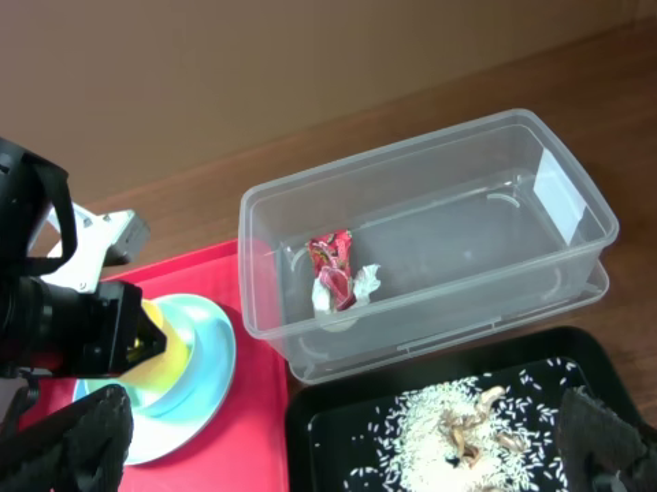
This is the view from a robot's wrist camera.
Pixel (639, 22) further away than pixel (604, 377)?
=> Yes
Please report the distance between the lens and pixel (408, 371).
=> ~39 centimetres
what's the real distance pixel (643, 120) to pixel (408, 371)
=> ~44 centimetres
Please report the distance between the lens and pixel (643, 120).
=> ~53 centimetres
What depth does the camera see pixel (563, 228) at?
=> ~43 centimetres
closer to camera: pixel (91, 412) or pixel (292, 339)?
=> Pixel (91, 412)
